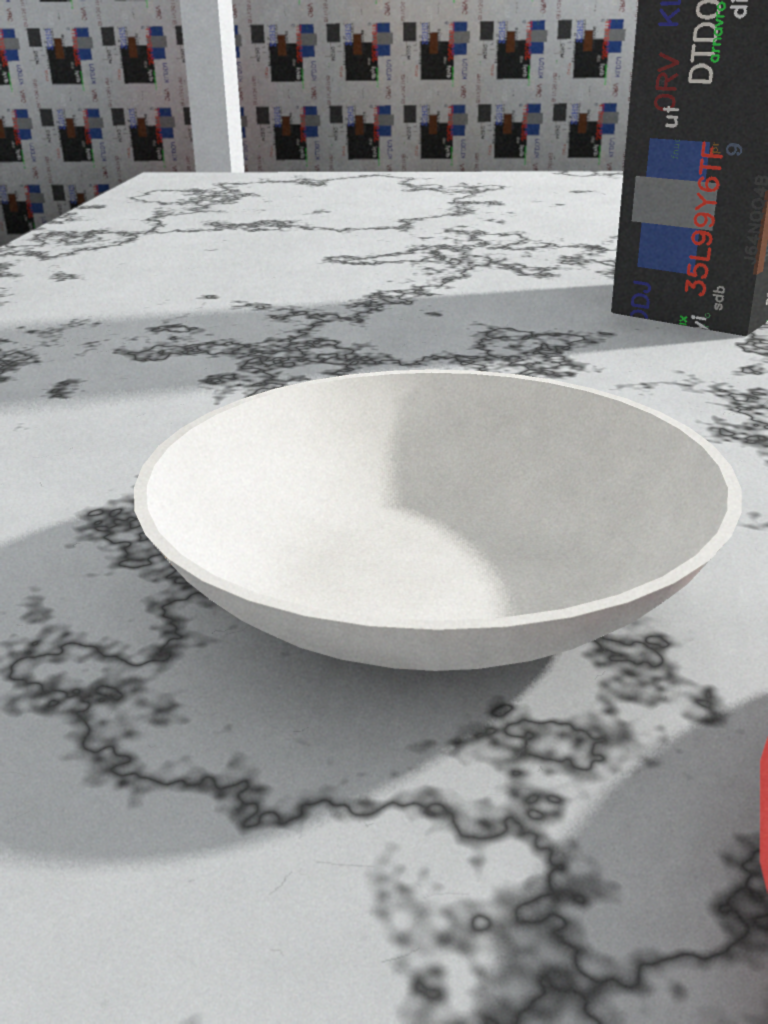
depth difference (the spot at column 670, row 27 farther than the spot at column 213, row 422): 14.0 centimeters
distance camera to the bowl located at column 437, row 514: 29.2 centimeters
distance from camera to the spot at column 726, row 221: 43.7 centimeters
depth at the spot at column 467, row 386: 31.1 centimeters
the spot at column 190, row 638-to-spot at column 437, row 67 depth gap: 241.4 centimeters
